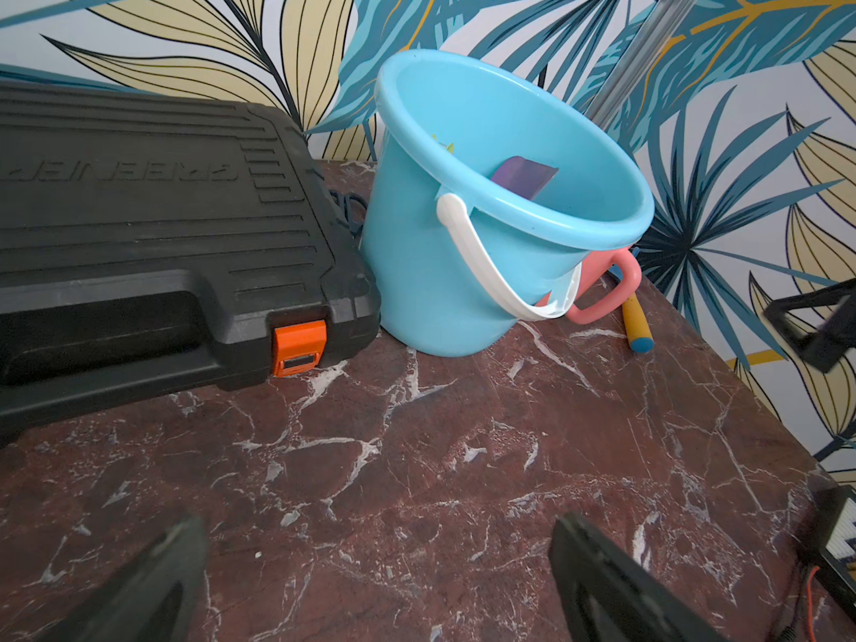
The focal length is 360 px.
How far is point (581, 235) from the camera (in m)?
0.205
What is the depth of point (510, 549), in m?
0.277
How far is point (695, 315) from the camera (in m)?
0.593
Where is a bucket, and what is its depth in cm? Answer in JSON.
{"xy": [470, 250], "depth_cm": 20.9}
